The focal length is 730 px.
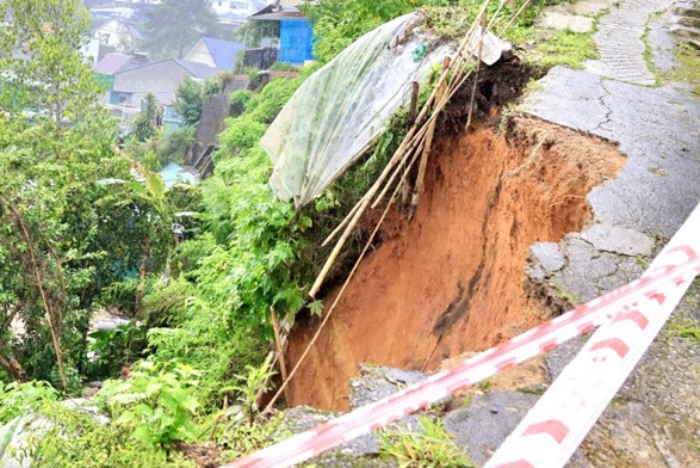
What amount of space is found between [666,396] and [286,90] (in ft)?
57.5

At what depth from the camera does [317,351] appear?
636 cm

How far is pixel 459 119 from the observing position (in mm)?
6232

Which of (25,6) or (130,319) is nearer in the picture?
(130,319)

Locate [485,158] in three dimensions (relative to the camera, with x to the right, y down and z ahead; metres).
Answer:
(1.11, -0.62, 5.93)

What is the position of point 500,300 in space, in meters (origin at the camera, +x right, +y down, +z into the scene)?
(0.95, 0.42, 4.60)

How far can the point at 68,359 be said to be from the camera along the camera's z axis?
38.7 ft

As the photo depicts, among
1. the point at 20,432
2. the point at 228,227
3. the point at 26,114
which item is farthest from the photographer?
the point at 26,114

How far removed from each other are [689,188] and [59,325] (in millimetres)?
9857

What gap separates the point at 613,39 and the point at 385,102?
3534 millimetres

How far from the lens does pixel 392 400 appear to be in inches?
60.7

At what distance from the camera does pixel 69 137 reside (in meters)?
17.2

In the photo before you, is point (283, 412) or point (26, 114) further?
point (26, 114)

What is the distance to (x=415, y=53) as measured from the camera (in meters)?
6.23

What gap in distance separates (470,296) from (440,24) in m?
2.89

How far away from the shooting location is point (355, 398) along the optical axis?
3.13 m

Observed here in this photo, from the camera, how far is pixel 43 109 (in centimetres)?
1829

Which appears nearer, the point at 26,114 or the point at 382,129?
the point at 382,129

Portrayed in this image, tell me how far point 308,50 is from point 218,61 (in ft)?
98.3

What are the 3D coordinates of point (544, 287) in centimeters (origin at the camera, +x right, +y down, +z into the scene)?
(101, 27, 377)

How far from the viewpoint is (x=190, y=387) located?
435 cm

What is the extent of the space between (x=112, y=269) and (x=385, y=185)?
10064 mm

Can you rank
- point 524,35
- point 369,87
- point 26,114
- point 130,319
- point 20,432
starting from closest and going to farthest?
point 20,432
point 369,87
point 524,35
point 130,319
point 26,114
